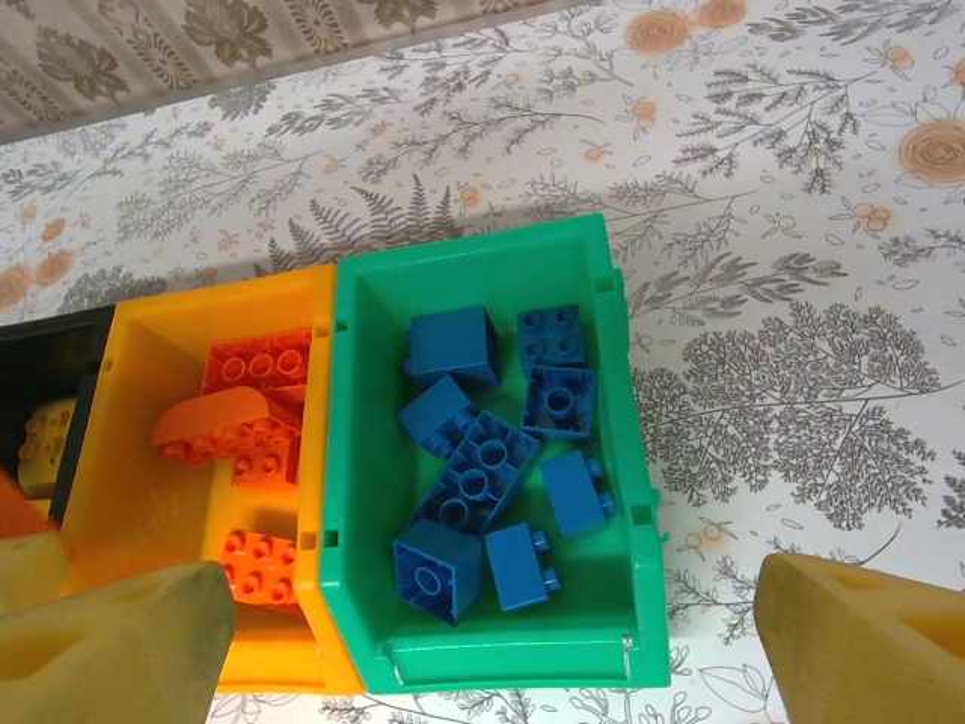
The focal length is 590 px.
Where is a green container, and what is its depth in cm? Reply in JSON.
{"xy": [597, 634], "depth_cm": 21.5}
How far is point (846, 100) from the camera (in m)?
0.326
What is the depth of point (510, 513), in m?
0.279
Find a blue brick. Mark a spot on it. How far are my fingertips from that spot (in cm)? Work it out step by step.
Where the fingertips would meet: pixel (494, 586), depth ≈ 9.3 cm
Blue brick: pixel (523, 584), depth ≈ 23.7 cm
Ahead = object depth − fingertip depth = 23.7 − 9.3 = 14.4 cm
Right of the fingertips ≈ 1.4 cm
Down from the fingertips ≈ 5.4 cm
Straight-line distance = √(ahead² + right² + down²) = √(14.4² + 1.4² + 5.4²) = 15.4 cm
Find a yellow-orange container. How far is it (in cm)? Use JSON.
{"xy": [145, 512], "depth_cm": 27.7}
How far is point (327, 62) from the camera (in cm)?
46.7
